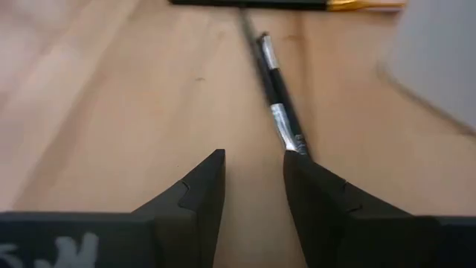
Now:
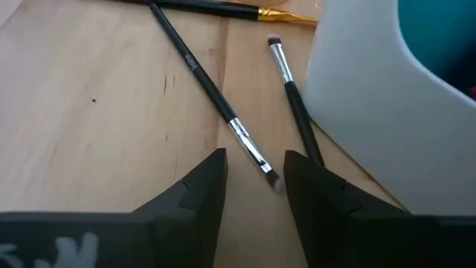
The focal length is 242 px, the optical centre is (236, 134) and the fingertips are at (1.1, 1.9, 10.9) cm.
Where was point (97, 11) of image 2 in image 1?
[189, 15]
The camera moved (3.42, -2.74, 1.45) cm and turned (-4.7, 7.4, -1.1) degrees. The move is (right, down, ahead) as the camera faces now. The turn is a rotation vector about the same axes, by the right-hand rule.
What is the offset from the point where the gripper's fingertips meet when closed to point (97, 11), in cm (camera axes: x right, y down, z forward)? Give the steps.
Same point in image 1: (189, 15)
Lens distortion: small
With the camera's turn undone = (189, 15) rotated by (4.7, -7.4, 1.1) degrees = (155, -17)
Disparity in x = 155 - 97 = 58 px
Pixels from centre = 155 - 236 = -81 px
Depth = (focal length × move right - pixels from centre × move ahead) / disparity = (242 × 3.42 - (-81) × 1.45) / 58 = (827.64 - (-117.45)) / 58 = 945.09 / 58 = 16.3 cm
Right of the camera ≈ -9.5 cm
Down from the camera ≈ -8.4 cm
Offset = (right, down, depth) - fingertips = (-9.5, -8.4, 16.3) - (1.1, 1.9, 10.9) = (-10.6, -10.3, 5.4) cm
Between the fingers? no
